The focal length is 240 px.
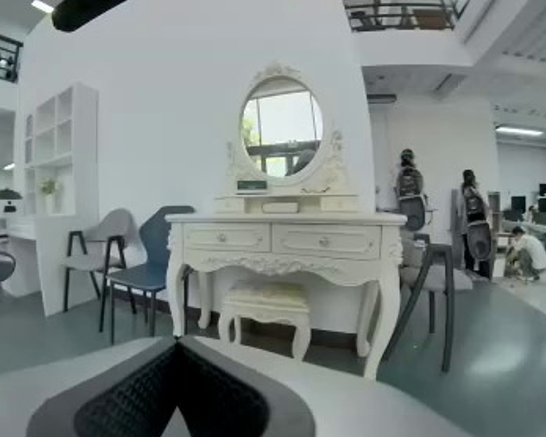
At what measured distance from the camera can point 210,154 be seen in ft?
4.165

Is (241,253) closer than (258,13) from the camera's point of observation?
Yes

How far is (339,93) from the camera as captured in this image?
1122mm

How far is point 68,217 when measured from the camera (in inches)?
48.80

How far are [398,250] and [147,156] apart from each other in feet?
4.655

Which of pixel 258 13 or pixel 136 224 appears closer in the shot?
pixel 258 13

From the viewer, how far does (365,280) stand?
0.820 metres

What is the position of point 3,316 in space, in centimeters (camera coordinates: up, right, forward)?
(-73.7, -177.8, 87.2)

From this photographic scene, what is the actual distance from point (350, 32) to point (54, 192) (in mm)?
2436

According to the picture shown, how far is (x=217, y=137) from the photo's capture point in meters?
1.252

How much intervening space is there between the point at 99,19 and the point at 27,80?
4.704 feet

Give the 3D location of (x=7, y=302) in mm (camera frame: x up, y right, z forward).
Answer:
(-716, -2006, 1031)

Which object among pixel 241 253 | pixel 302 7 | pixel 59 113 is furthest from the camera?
pixel 59 113

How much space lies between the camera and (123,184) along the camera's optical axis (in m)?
1.400

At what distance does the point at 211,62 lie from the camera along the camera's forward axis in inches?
47.69

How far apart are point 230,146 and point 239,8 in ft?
2.828

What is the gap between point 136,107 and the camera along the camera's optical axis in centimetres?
133.3

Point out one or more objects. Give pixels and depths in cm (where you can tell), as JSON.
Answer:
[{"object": "stool", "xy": [268, 307], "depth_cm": 90.2}, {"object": "oval mirror", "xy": [282, 131]}, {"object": "cream dressing table", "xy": [290, 239], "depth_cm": 88.0}, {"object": "dark chair", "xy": [436, 275]}, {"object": "white curved wall", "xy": [154, 80], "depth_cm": 129.2}]
